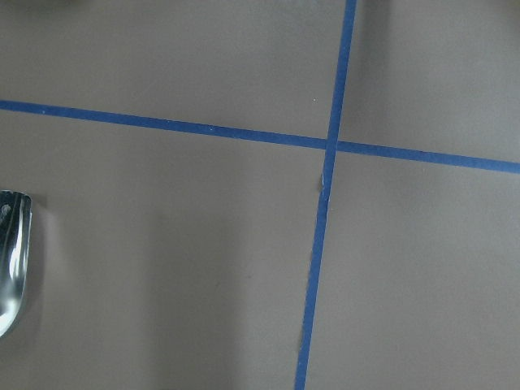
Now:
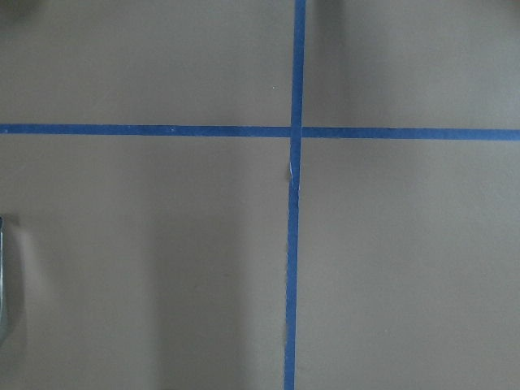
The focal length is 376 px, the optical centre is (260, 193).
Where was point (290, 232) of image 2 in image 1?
[315, 241]
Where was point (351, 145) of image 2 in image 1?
[383, 164]
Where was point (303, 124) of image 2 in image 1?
[339, 138]
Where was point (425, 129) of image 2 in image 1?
[455, 156]
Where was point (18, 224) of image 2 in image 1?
[45, 205]
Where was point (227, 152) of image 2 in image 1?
[263, 157]
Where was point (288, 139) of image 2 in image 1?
[323, 151]
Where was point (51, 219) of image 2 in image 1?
[80, 204]
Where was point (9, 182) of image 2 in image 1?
[41, 163]
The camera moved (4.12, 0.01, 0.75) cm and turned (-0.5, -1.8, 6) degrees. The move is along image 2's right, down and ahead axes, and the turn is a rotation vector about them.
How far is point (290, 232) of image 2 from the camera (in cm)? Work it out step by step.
In image 1: (315, 241)
Lens distortion: small
Without the rotation = (315, 241) rotated by (0.5, 1.8, -6) degrees = (332, 231)
Disparity in x = 332 - 290 = 42 px
Pixels from centre = 332 - 260 = 72 px
Depth = (focal length * move right - pixels from centre * move ahead) / disparity = (376 * 4.12 - 72 * 0.75) / 42 = (1549.12 - 54) / 42 = 1495.12 / 42 = 35.6 cm
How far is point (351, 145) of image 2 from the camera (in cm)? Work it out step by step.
In image 1: (383, 164)
Lens distortion: small
Without the rotation = (383, 164) rotated by (0.5, 1.8, -6) degrees = (392, 147)
Disparity in x = 392 - 351 = 41 px
Pixels from centre = 392 - 260 = 132 px
Depth = (focal length * move right - pixels from centre * move ahead) / disparity = (376 * 4.12 - 132 * 0.75) / 41 = (1549.12 - 99) / 41 = 1450.12 / 41 = 35.4 cm
